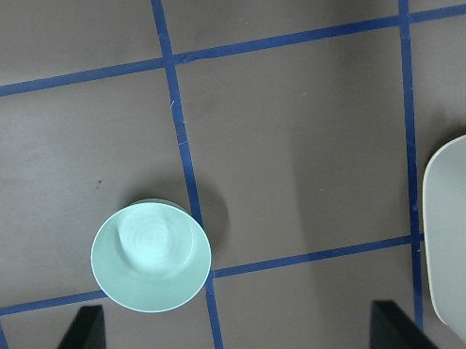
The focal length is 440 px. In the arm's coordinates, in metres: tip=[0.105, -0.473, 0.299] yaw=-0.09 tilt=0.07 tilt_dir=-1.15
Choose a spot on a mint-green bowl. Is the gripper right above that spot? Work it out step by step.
Mint-green bowl: at (151, 249)
Going straight down, the gripper lands at: (204, 160)
Error right in the picture ≈ -0.059 m
Error up in the picture ≈ -0.099 m
Picture right, in the arm's axes = (cos(yaw), sin(yaw)) = (cos(-0.09), sin(-0.09)) = (0.996, -0.090)
Picture up, in the arm's axes = (-sin(yaw), cos(yaw)) = (0.090, 0.996)
Move = error right × picture right + error up × picture up = -0.059 × (0.996, -0.090) + (-0.099) × (0.090, 0.996) = (-0.068, -0.093) m
Goal = tip + move = (0.105, -0.473) + (-0.068, -0.093) = (0.037, -0.566) m
Distance to move = √((-0.068)² + (-0.093)²) = 0.115 m
Lined up (within 0.02 m)? 0.115 ≥ 0.02, so no
